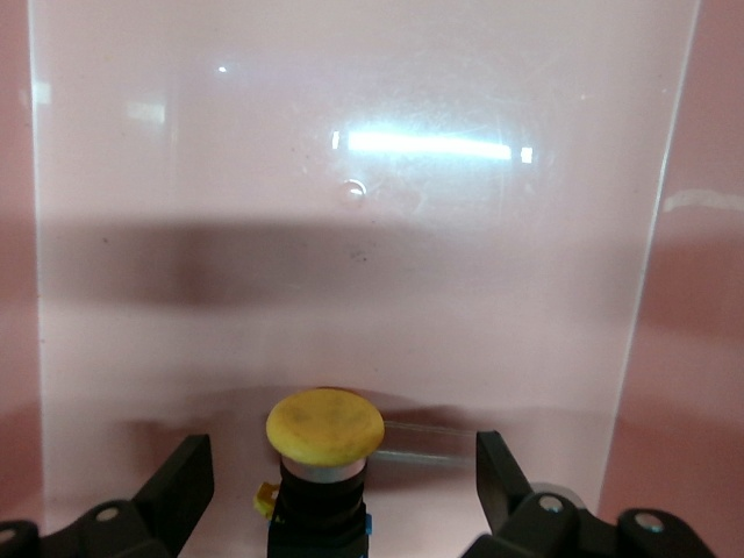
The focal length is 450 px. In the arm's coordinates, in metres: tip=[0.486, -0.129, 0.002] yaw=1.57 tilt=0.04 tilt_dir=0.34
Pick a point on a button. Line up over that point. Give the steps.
Button: pixel (323, 459)
Where the gripper would land: (345, 444)
Error right in the picture: about -0.005 m
Error up in the picture: about 0.008 m, ignoring height (the point only appears below the landing spot because of the viewpoint)
Picture right, in the arm's axes = (cos(yaw), sin(yaw)) = (cos(1.57), sin(1.57)) = (0.001, 1.000)
Picture up, in the arm's axes = (-sin(yaw), cos(yaw)) = (-1.000, 0.001)
Move = error right * picture right + error up * picture up = -0.005 * (0.001, 1.000) + 0.008 * (-1.000, 0.001) = (-0.008, -0.005) m
Target = tip + move = (0.486, -0.129) + (-0.008, -0.005) = (0.478, -0.134) m
Length of the move = sqrt((-0.008)^2 + (-0.005)^2) = 0.009 m
Lined up already (within 0.02 m)? 0.009 < 0.02, so yes
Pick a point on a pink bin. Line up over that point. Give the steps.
Pink bin: pixel (372, 233)
Where the gripper would land: (345, 444)
Error right in the picture: about 0.011 m
Error up in the picture: about 0.077 m
Picture right, in the arm's axes = (cos(yaw), sin(yaw)) = (cos(1.57), sin(1.57)) = (0.001, 1.000)
Picture up, in the arm's axes = (-sin(yaw), cos(yaw)) = (-1.000, 0.001)
Move = error right * picture right + error up * picture up = 0.011 * (0.001, 1.000) + 0.077 * (-1.000, 0.001) = (-0.077, 0.011) m
Target = tip + move = (0.486, -0.129) + (-0.077, 0.011) = (0.409, -0.118) m
Length of the move = sqrt((-0.077)^2 + 0.011^2) = 0.078 m
Lined up already (within 0.02 m)? 0.078 >= 0.02, so no
